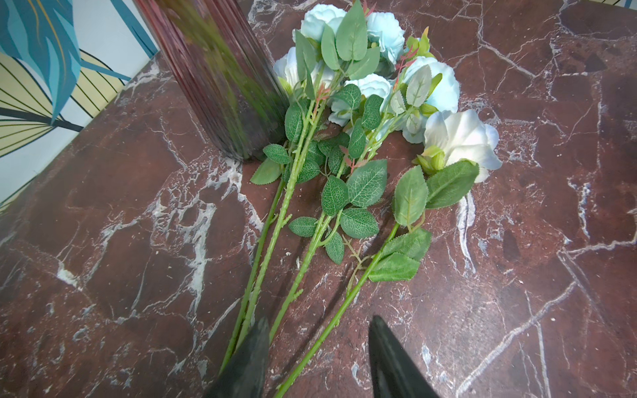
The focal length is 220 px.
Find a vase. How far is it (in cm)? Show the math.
Location: (215, 57)
Edge pixels: (181, 87), (259, 43)
Size in the image = sqrt((259 - 181)**2 + (87 - 43)**2) = 90 px
Physical size ~ 7.9 cm
Depth = focal length * physical size / size in the image = 220 * 7.9 / 90 = 19.3 cm
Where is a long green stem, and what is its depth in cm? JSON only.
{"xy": [350, 297], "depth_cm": 20.3}
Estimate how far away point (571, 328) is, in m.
0.19
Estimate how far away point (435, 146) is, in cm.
21.5
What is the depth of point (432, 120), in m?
0.22
